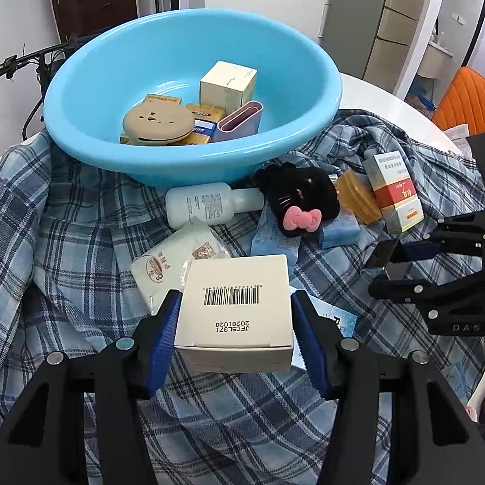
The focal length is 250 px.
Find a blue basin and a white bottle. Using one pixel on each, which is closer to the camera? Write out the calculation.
Blue basin: pixel (193, 58), depth ≈ 30.4 cm
White bottle: pixel (205, 204), depth ≈ 21.4 cm
Comparison: 21.4 < 30.4
Closer to the camera: white bottle
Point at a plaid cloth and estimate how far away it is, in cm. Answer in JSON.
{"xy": [66, 241], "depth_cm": 19.2}
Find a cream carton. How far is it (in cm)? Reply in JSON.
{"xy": [228, 82], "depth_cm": 26.3}
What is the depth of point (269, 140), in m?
0.154
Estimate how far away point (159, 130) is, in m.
0.233
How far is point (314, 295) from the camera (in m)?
0.210
